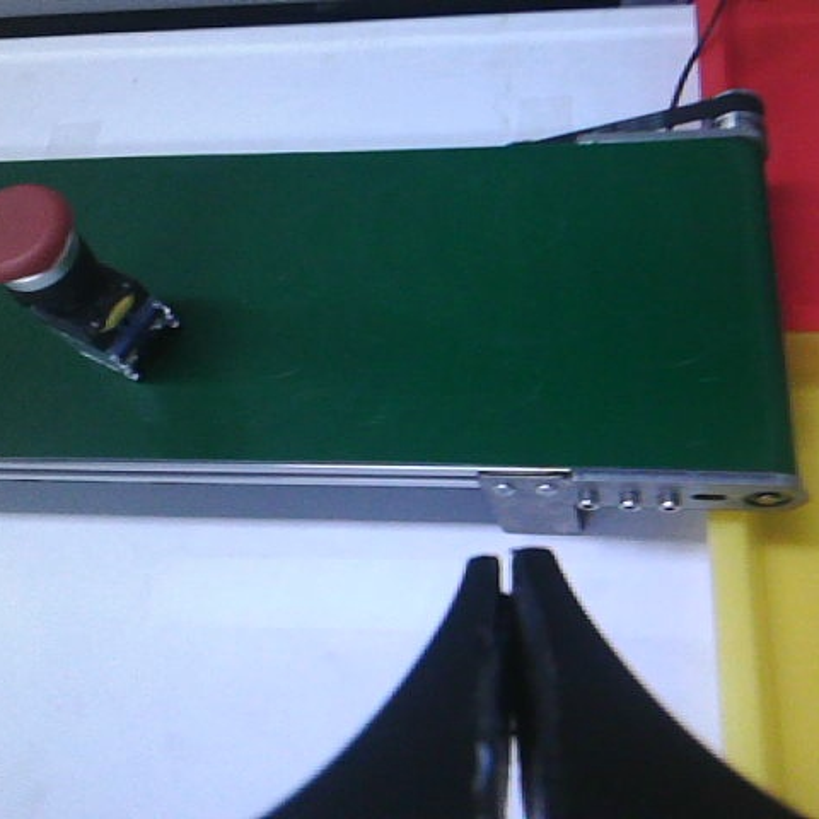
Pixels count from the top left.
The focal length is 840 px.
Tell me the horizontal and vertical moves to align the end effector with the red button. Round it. left by 16 centimetres, up by 2 centimetres
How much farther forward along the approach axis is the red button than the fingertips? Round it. approximately 17 centimetres
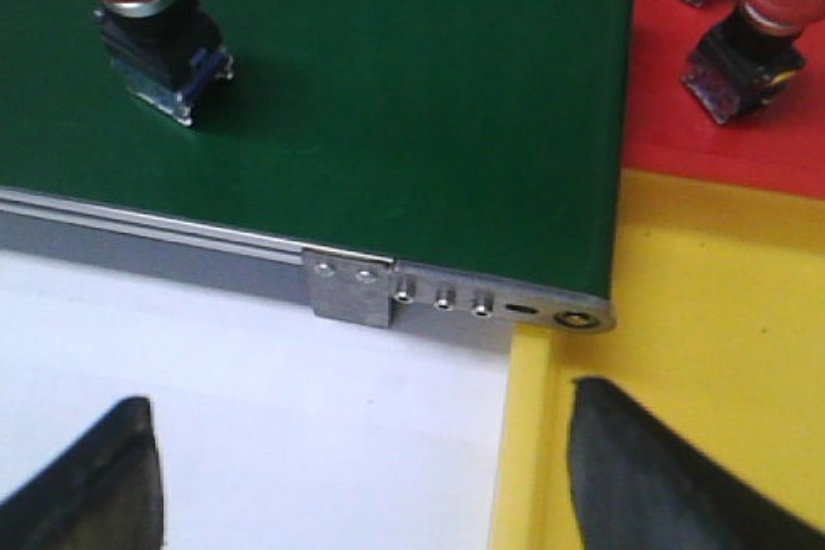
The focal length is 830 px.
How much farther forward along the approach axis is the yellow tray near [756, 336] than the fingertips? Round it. approximately 21 centimetres
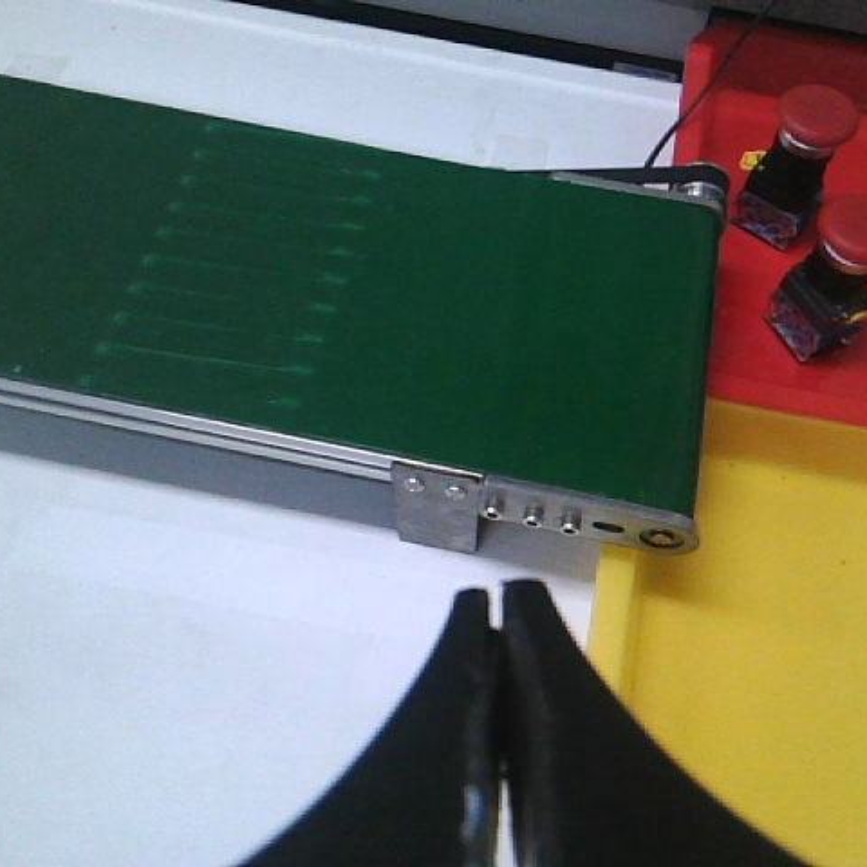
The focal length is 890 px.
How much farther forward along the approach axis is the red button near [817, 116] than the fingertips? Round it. approximately 34 centimetres
